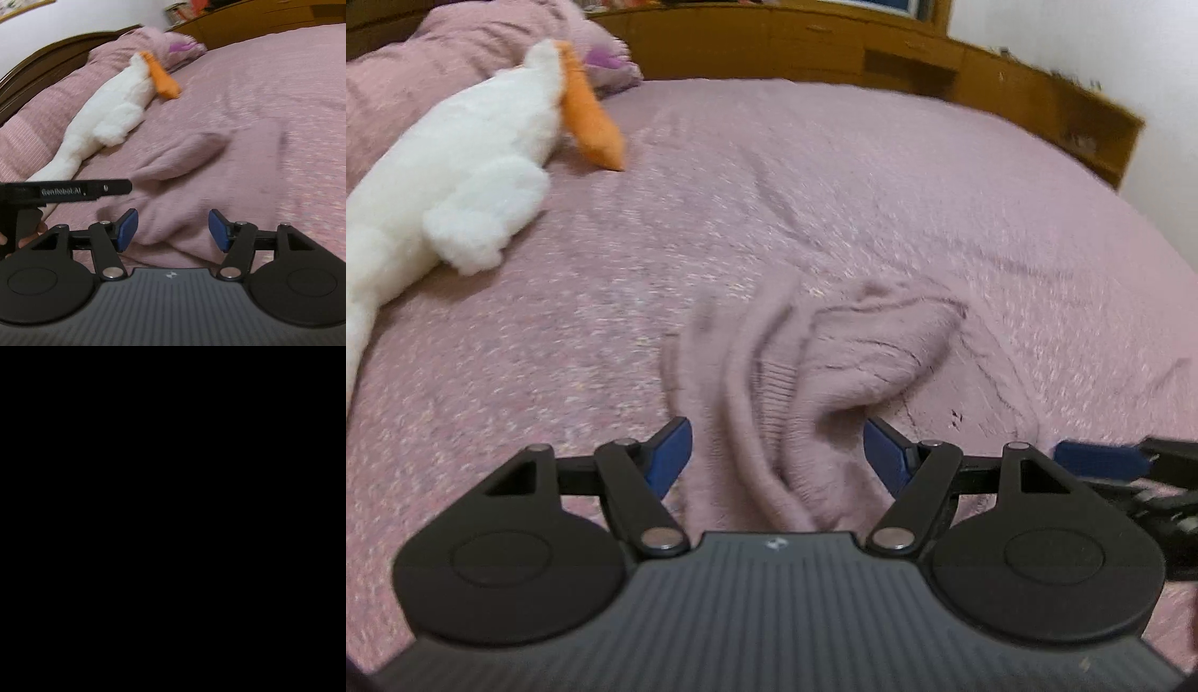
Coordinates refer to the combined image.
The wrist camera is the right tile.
Does the flowered bedspread located at <879, 186> lie beyond 1000 mm of the camera? Write 1 for yes and 0 for no. 0
What's the camera depth reading for pixel <1072, 396>? Answer in millimetres. Approximately 266 mm.
Work out how far pixel <926, 273> is from the camera's viewpoint. Answer in millimetres. Approximately 388 mm.
